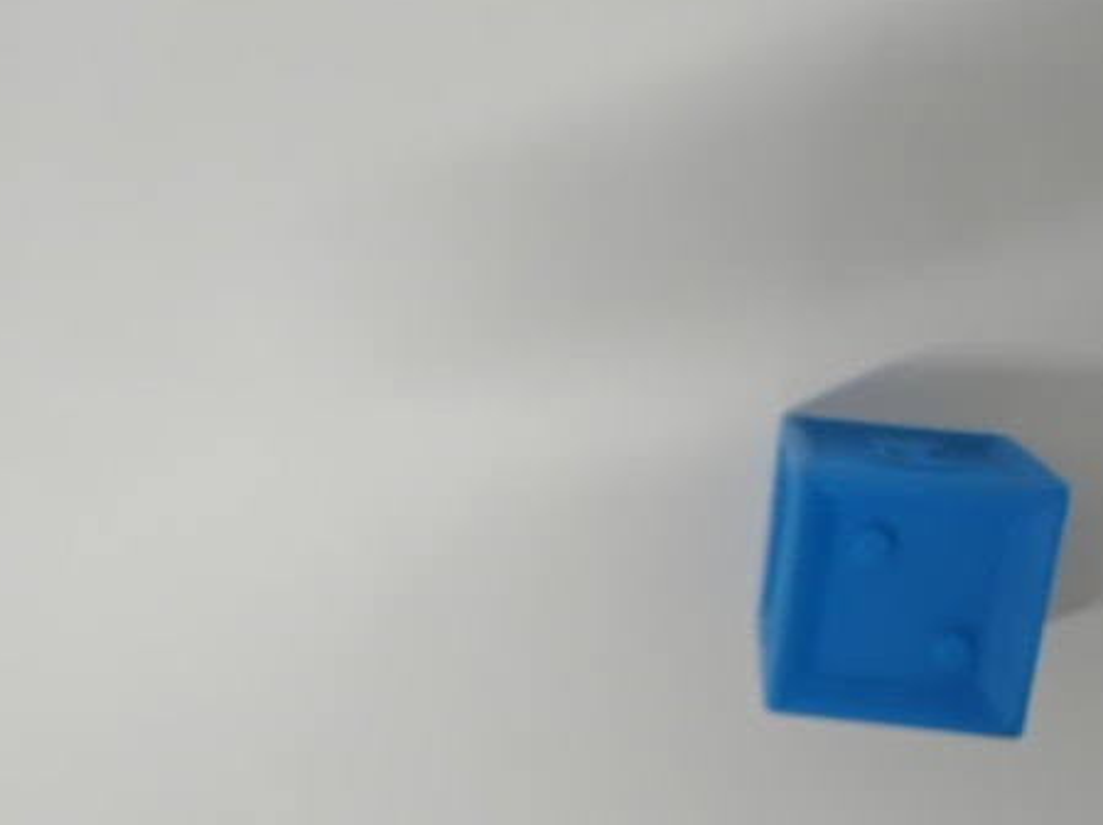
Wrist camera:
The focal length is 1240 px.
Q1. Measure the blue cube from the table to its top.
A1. ~56 mm

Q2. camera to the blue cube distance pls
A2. ~256 mm

